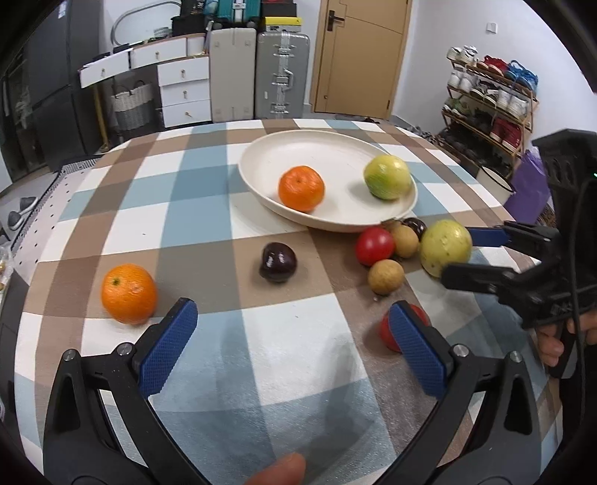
Measure point (x=266, y=305) to the dark plum near (x=278, y=261), straight line. Use a full sentence.
=> Point (x=266, y=305) and the dark plum near (x=278, y=261) are 3.5cm apart.
Is the dark plum near (x=278, y=261) out past 40cm from the camera?
=> no
How far away from the viewer does point (x=338, y=243) sit? Use a full sentence.
=> From where the picture was taken, point (x=338, y=243) is about 21.5cm away.
Need depth of point (x=256, y=240) from the camera. Use a full sentence.
=> From where the picture was taken, point (x=256, y=240) is about 20.9cm away.
Depth to point (x=266, y=305), please. Use a full sentence.
=> Point (x=266, y=305) appears at a camera distance of 16.4cm.
Compared with point (x=375, y=186), is point (x=315, y=325) farther from the camera?
=> no
Compare point (x=170, y=113) with point (x=360, y=97): which one is closer to the camera? Use a full sentence.
=> Comparing point (x=170, y=113) with point (x=360, y=97), the nearer to the camera is point (x=170, y=113).
